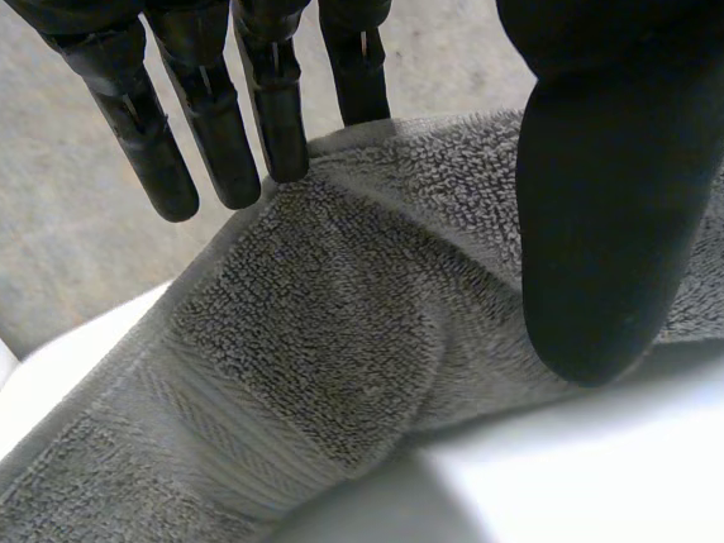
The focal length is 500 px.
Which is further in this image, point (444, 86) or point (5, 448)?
point (444, 86)

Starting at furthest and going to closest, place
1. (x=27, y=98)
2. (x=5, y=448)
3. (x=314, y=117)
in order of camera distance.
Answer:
(x=314, y=117) → (x=27, y=98) → (x=5, y=448)

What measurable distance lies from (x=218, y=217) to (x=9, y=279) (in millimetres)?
279

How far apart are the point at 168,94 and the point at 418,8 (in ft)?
1.221

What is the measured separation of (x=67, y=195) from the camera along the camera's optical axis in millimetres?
635

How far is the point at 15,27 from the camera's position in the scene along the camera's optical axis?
57.3cm

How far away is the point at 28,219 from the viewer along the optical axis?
2.059ft

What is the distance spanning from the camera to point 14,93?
1.932ft

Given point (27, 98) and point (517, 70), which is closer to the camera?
point (27, 98)

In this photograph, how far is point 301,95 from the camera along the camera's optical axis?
2.298 feet

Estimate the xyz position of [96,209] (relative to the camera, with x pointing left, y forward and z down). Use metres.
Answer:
(0.350, 0.651, -0.082)

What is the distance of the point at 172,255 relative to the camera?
69.8 centimetres

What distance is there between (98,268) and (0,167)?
16.4cm

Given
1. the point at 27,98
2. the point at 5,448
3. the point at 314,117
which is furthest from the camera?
the point at 314,117

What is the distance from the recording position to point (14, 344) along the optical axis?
65.4 cm

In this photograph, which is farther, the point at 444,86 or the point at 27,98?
the point at 444,86

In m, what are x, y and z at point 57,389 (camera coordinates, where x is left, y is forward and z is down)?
(0.326, 0.521, 0.126)

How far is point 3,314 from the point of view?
2.119 feet

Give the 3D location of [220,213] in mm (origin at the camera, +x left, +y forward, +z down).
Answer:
(201, 707, -83)

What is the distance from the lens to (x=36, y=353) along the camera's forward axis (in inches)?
25.51

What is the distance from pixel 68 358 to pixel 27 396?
0.065 metres

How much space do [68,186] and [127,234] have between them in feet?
0.298

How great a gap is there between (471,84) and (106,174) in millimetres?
547
